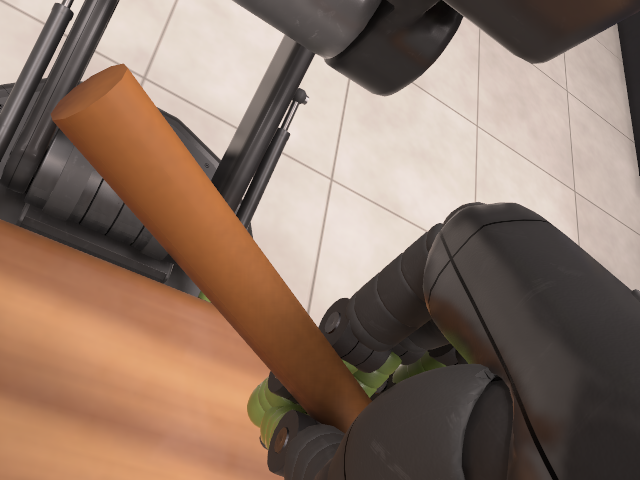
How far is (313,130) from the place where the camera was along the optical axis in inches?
61.51

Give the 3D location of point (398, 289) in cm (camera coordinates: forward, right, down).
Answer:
(15.0, 1.9, 1.2)

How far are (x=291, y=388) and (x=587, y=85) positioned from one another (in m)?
2.780

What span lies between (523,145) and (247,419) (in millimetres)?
1985

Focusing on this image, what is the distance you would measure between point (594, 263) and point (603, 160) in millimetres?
2568

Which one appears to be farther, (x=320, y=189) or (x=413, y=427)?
(x=320, y=189)

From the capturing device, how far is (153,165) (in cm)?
10.9

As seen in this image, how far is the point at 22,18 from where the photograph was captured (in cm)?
121.3

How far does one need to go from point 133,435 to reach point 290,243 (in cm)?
109.9

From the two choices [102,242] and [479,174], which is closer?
[102,242]

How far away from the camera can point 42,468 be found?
10.52 inches

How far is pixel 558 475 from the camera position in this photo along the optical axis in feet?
0.252

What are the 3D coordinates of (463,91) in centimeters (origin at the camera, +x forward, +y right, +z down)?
(202.8, 47.5, -49.2)

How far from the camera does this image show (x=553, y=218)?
206.0cm

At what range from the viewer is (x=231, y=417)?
0.325 m

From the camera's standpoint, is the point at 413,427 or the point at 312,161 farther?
the point at 312,161

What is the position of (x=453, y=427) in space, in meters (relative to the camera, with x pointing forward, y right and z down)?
(0.095, 0.021, 0.029)

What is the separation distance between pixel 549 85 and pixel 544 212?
2.097ft

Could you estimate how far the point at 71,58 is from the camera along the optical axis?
29.42 inches

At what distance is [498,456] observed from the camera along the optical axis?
0.296 feet

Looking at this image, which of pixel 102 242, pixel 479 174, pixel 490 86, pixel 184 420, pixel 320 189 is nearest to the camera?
pixel 184 420

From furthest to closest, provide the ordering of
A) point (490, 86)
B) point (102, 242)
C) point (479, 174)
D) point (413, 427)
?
point (490, 86) → point (479, 174) → point (102, 242) → point (413, 427)

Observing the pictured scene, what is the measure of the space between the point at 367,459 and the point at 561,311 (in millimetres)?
41
